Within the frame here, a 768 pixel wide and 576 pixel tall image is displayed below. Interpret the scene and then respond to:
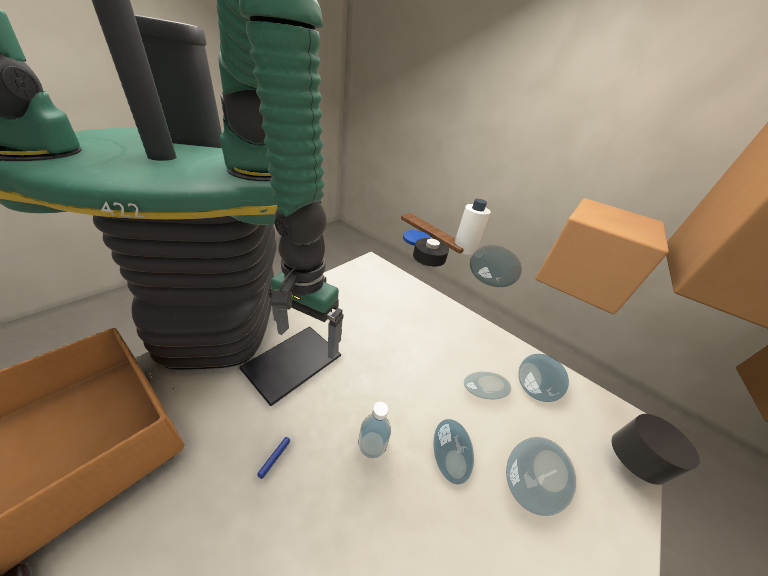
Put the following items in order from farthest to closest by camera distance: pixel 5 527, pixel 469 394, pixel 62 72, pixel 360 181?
pixel 360 181
pixel 62 72
pixel 469 394
pixel 5 527

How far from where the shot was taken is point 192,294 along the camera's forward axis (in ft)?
2.295

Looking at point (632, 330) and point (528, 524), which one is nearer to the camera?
point (528, 524)

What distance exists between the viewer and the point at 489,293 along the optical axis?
7.708 feet

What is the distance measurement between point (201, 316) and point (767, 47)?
2.245 meters

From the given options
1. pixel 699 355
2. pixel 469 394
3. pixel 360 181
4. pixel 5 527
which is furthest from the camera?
pixel 360 181

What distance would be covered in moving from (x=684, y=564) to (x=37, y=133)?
2.395 metres

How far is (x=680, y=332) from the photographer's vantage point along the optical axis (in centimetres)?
162.8

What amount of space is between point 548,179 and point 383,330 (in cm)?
153.2

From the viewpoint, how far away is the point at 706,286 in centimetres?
86.2

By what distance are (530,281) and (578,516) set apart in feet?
5.575

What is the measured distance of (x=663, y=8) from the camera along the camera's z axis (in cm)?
123.2

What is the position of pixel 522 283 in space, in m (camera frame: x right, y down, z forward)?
(1.046, -0.034, 2.130)

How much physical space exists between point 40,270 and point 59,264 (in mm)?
82

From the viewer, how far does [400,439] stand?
0.695 meters

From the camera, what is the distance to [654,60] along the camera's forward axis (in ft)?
4.278

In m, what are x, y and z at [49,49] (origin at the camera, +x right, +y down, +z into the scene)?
(-1.541, -1.099, 1.299)

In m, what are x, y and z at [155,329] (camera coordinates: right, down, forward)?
(-0.547, 0.099, 0.675)

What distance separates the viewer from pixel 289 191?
0.352 metres

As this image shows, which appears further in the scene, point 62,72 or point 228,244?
point 62,72

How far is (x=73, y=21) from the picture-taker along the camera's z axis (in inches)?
51.60

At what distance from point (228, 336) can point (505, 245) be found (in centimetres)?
195.0
